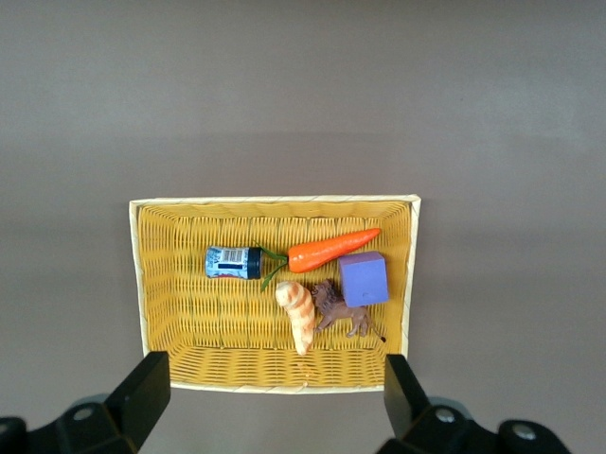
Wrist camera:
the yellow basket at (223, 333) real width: 0.370m
